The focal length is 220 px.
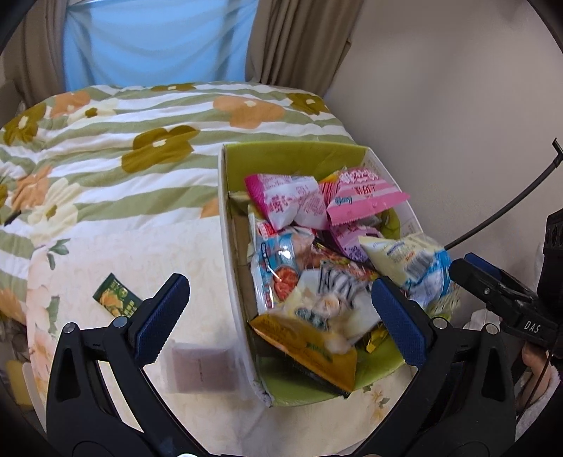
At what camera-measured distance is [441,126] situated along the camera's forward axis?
60.5cm

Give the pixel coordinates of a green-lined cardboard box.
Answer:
[383, 372]

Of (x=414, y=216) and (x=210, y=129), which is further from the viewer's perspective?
(x=210, y=129)

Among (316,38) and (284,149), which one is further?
(316,38)

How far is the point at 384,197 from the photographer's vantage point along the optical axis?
263 millimetres

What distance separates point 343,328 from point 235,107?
0.86 m

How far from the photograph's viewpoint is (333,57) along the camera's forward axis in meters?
1.04

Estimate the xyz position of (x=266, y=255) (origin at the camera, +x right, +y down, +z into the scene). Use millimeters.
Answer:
(-16, 44, 236)

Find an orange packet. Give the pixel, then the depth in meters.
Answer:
[316,355], 0.151 meters

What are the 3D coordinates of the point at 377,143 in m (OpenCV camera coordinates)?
(0.471, -0.354, 0.947)

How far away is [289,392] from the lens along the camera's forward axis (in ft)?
0.48

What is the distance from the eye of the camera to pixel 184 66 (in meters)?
1.01

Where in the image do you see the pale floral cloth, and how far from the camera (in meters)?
[147,253], 0.284 meters

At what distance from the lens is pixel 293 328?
16.4cm

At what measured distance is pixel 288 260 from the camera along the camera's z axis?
233 mm

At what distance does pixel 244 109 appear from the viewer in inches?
31.38

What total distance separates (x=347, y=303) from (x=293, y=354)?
69 mm

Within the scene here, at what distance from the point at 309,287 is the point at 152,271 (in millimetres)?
234

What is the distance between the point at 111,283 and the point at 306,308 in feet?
0.92

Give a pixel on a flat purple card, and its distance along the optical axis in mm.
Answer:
(202, 368), 197 mm

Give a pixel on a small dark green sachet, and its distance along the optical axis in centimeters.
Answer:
(114, 297), 22.3 centimeters

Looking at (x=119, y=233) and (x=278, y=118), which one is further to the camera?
(x=278, y=118)
